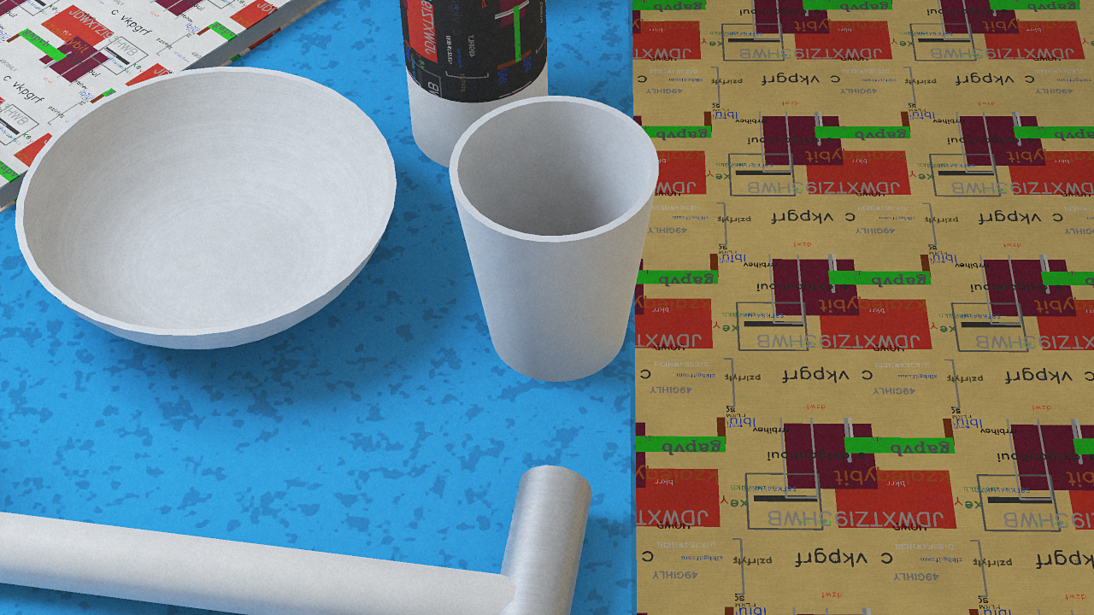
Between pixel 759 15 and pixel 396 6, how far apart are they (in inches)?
38.78

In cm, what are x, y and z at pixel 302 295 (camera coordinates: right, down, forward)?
(-9.8, -0.5, 80.7)

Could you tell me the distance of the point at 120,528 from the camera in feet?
2.337

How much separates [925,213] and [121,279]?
1012 mm

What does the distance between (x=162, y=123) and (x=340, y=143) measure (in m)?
0.077

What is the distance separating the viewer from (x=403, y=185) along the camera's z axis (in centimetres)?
85.7

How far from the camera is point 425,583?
0.691 meters

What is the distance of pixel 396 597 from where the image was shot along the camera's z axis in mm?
689

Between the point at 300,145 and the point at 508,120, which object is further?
the point at 300,145

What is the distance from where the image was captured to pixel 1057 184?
1.718m

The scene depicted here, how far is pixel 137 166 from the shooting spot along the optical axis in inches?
33.19

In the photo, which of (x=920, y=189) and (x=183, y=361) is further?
(x=920, y=189)

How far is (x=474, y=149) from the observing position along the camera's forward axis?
75.0cm

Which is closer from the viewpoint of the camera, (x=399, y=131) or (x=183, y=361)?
(x=183, y=361)

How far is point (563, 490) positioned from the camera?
716mm

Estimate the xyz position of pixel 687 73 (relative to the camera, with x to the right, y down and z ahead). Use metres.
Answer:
(0.127, -0.212, 1.823)

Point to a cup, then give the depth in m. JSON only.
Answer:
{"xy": [555, 190], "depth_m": 0.784}
